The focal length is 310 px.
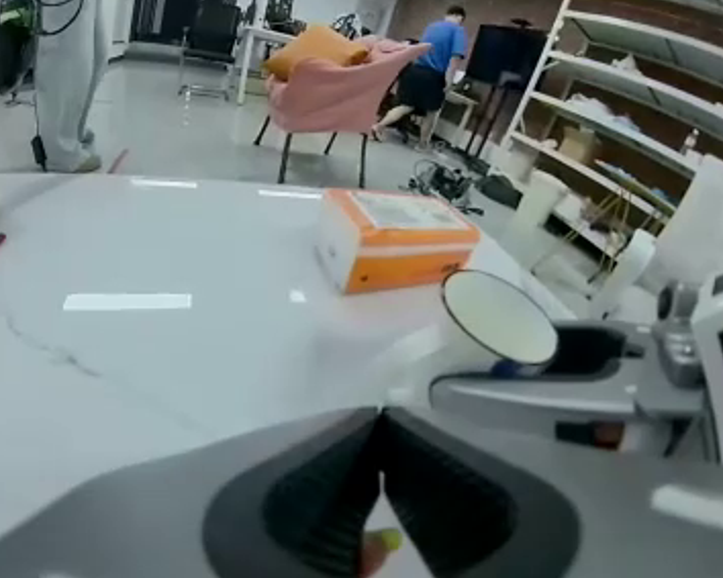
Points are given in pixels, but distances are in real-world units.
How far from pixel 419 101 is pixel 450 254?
11.236 feet

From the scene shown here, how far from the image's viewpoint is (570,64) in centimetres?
192.6

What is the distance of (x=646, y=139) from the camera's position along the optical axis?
1.493 meters

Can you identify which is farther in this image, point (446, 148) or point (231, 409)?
point (446, 148)

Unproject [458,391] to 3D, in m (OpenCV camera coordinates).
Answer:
(0.042, 0.046, 0.131)

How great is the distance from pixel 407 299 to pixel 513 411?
193 millimetres

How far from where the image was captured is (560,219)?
7.373 ft

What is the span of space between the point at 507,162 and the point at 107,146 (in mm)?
3249

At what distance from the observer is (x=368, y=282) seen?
0.912 feet

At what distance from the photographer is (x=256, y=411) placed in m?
0.181

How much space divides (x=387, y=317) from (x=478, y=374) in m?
0.138

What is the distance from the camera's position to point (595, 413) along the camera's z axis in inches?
3.78

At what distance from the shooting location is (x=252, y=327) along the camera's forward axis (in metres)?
0.226

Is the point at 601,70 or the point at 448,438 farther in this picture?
the point at 601,70

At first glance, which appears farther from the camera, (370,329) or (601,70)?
(601,70)

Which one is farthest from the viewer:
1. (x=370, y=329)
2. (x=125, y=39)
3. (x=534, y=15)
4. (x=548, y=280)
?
(x=125, y=39)

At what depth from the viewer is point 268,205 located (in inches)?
14.49

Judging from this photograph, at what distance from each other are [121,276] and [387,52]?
6.090ft

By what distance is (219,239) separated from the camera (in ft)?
0.946

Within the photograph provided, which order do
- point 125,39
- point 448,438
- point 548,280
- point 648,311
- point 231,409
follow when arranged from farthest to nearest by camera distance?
point 125,39 > point 548,280 > point 648,311 > point 231,409 > point 448,438

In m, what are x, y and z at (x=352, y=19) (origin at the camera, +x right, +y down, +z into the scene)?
(-0.128, -2.800, 2.508)

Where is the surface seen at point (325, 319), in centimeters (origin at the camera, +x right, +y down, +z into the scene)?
(-3.0, 2.6, 25.6)

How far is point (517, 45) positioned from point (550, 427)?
3.817 m
